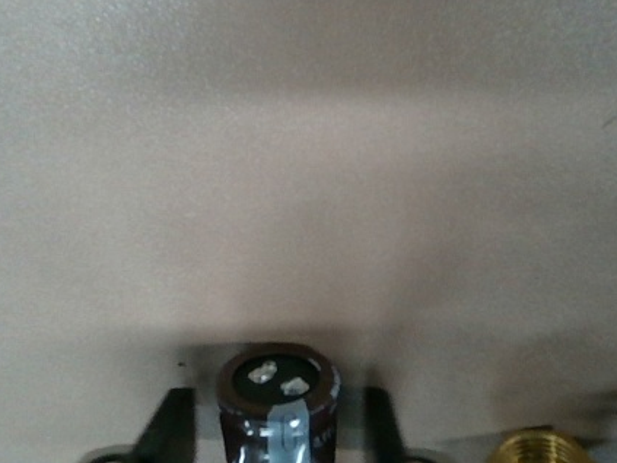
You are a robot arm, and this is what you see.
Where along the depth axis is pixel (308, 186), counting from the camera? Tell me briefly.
Pixel (308, 186) appears at a camera distance of 13.5 cm.

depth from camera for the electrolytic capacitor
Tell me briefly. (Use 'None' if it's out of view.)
Seen from the camera, the electrolytic capacitor lies at a depth of 12.9 cm.

